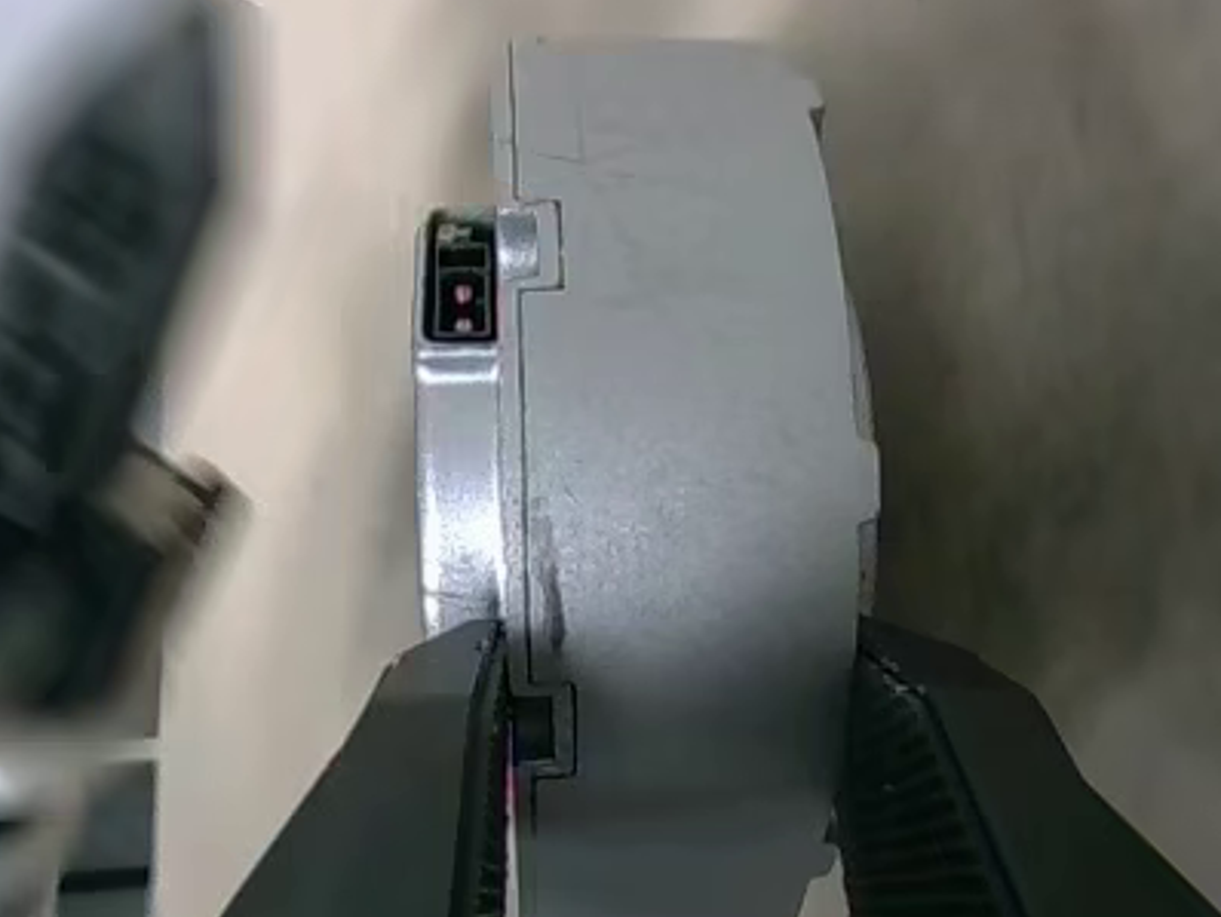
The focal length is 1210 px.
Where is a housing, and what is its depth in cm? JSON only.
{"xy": [691, 461], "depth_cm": 8.8}
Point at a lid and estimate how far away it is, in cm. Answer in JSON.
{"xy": [464, 476], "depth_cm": 9.7}
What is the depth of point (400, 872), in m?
0.067
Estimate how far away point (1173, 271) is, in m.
0.099
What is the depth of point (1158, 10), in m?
0.100
